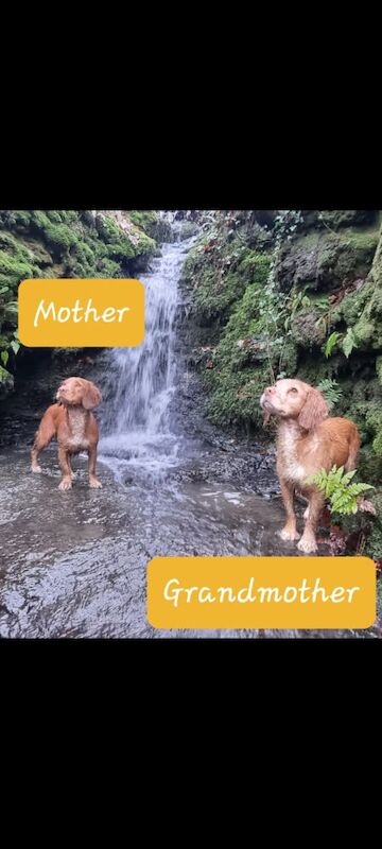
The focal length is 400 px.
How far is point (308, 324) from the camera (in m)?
3.452
